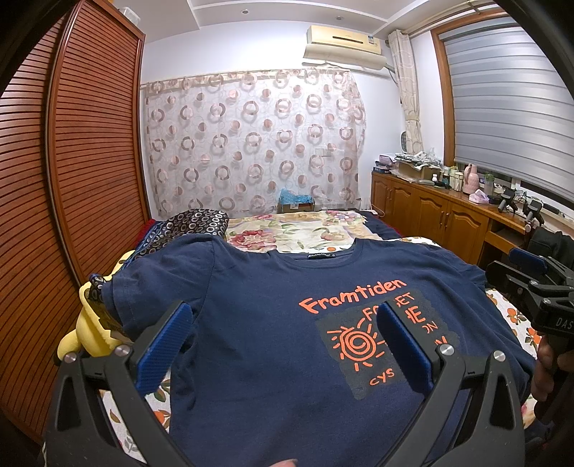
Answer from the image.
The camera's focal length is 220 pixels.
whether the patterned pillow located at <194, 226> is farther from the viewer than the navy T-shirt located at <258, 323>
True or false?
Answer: True
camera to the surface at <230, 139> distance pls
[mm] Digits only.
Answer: 1931
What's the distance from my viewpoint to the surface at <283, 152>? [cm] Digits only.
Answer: 206.5
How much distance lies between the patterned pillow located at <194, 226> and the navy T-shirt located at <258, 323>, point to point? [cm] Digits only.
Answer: 24.2
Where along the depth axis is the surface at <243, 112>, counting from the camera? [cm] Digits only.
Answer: 185.1
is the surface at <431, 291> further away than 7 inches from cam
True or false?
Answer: True
